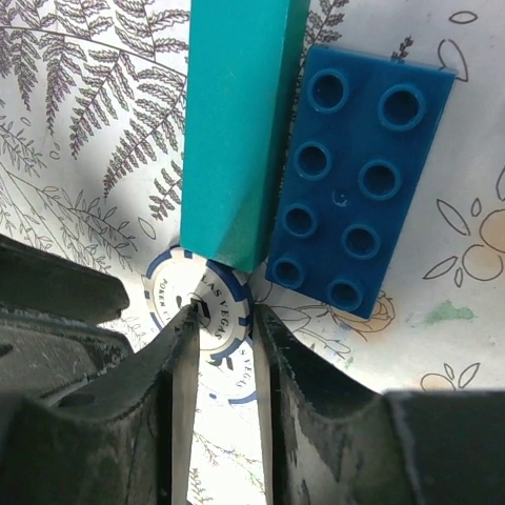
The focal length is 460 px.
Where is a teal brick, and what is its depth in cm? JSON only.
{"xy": [245, 49], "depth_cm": 10.4}
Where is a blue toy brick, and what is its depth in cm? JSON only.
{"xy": [371, 99], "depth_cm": 9.9}
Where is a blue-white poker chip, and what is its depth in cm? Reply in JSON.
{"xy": [186, 278], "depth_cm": 14.7}
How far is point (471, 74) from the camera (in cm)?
9.6
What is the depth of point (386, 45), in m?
0.102
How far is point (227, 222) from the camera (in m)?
0.128
